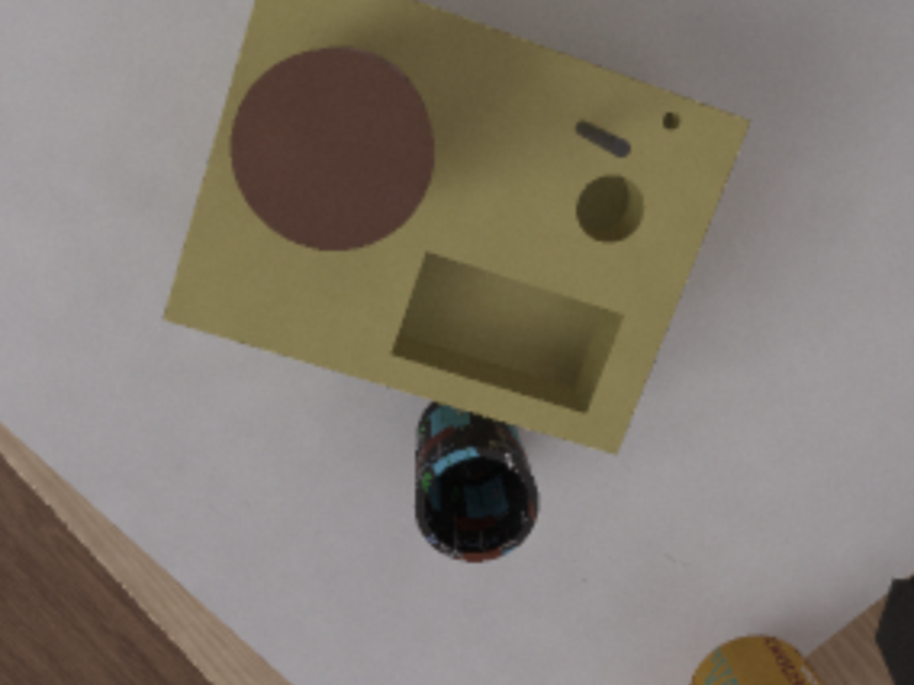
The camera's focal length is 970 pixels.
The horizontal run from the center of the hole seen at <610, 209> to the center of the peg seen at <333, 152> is 8.7 cm.
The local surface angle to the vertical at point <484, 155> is 90 deg.
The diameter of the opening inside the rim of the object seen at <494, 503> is 3.7 cm.
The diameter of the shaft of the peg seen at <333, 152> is 5.4 cm.
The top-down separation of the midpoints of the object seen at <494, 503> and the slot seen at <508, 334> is 6.7 cm.
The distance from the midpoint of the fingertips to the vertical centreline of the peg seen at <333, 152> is 3.4 cm.
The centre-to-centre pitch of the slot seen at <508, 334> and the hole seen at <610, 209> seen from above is 5.2 cm.
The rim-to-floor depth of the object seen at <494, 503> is 5.7 cm.
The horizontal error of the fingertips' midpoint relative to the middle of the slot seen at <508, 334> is 5.0 cm.
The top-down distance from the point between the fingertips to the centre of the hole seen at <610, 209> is 6.9 cm.
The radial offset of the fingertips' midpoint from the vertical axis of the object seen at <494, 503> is 10.4 cm.
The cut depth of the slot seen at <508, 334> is 2.5 cm.
